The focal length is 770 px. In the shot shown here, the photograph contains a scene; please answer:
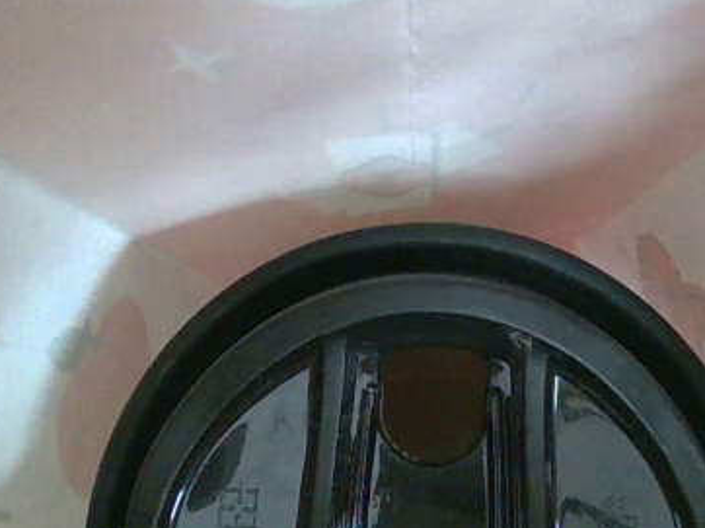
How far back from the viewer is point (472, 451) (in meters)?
0.085

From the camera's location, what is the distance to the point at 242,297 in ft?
0.301

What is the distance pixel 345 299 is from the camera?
0.087m

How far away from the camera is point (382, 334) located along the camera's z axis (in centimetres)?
8.7

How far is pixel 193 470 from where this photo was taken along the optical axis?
0.086 meters

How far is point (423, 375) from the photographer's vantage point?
0.289ft

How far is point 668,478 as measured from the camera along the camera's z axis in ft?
0.269

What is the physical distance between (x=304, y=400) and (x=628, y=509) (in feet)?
0.126

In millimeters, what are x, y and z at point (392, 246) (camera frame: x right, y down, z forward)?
(5, -2, 91)

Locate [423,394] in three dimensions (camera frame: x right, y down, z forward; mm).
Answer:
(8, 15, 88)

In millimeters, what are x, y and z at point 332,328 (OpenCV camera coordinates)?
(-2, 7, 86)

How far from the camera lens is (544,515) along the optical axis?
0.268 ft

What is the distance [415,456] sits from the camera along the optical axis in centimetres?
8.6

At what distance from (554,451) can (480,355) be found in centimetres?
1.4
